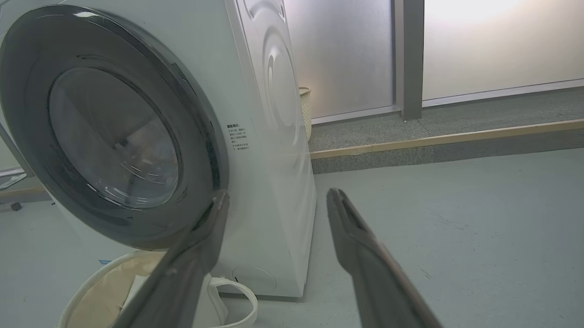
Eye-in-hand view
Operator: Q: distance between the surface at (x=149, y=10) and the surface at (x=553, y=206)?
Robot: 118.1 centimetres
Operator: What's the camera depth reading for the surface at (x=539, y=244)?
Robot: 68.4 centimetres
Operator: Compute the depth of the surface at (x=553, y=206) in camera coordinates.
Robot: 78.9 centimetres
